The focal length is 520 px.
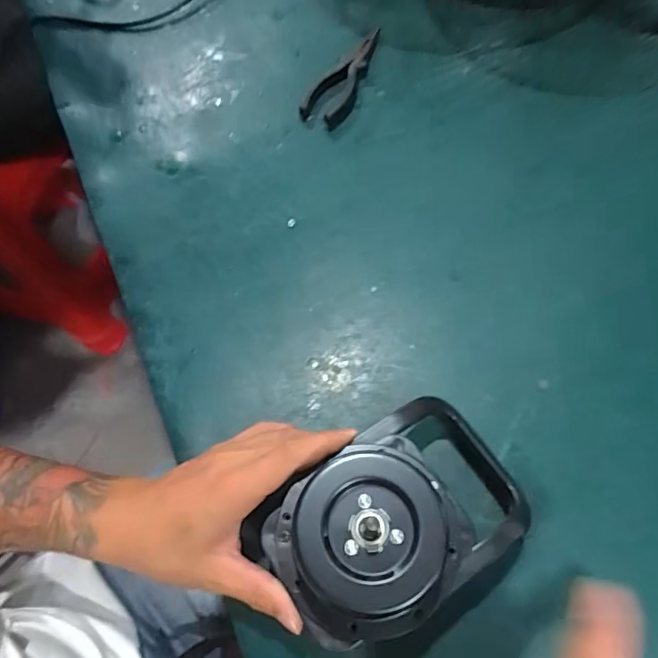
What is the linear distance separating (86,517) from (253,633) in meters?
0.137

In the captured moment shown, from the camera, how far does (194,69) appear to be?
0.575 meters

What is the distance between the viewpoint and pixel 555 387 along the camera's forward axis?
0.415m

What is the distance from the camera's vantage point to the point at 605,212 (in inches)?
18.66

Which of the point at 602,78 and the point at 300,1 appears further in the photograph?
the point at 300,1

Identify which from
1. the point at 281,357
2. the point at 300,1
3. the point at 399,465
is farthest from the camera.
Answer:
the point at 300,1

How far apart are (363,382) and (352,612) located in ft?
0.571

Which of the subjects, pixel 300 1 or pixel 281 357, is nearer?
pixel 281 357

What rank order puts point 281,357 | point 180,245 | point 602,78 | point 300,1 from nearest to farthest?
point 281,357, point 180,245, point 602,78, point 300,1

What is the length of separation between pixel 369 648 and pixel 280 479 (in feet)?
0.434

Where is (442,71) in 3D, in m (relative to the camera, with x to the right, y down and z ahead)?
(0.125, -0.281, 0.565)

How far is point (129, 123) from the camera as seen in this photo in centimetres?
57.5

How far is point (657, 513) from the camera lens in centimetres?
37.3

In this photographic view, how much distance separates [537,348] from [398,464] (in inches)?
7.38

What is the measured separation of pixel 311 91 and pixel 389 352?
0.305 meters

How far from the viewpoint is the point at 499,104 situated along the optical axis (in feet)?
1.777

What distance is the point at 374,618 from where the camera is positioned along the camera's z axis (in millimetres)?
301

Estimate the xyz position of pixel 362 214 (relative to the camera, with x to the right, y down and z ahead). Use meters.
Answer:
(0.032, -0.109, 0.490)

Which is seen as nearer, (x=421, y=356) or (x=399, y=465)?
(x=399, y=465)

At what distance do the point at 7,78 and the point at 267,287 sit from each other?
1.840ft

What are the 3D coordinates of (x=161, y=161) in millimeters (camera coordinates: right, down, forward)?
(-169, -170, 530)

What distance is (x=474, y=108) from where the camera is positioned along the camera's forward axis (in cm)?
54.2

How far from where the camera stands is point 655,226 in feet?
1.521
